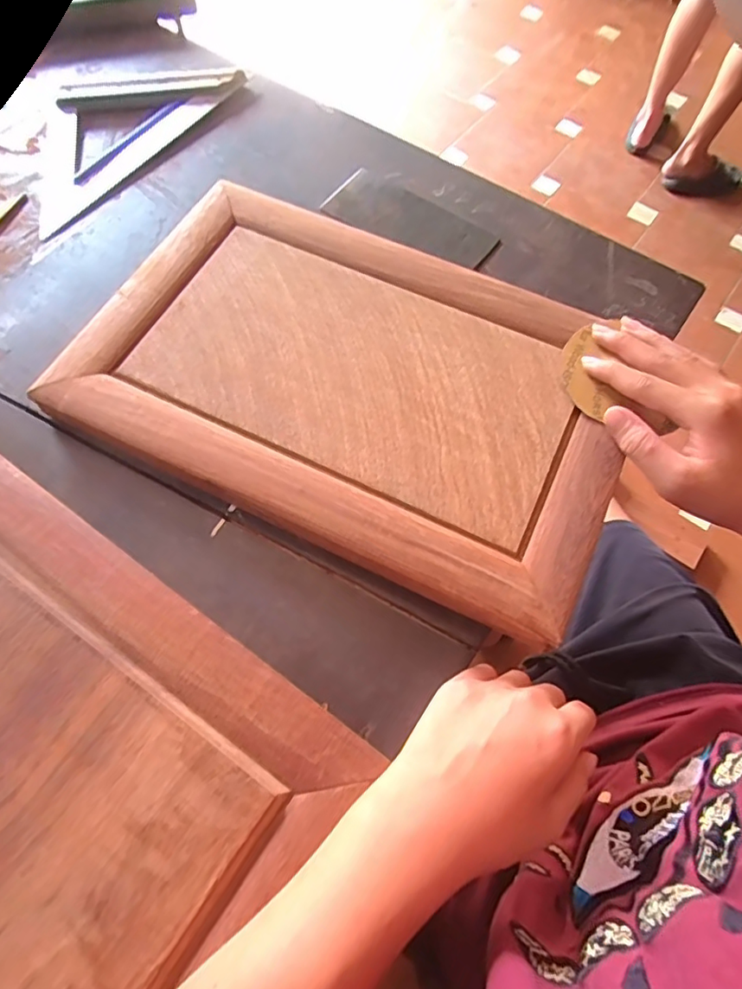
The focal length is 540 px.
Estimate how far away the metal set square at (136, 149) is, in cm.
50.6
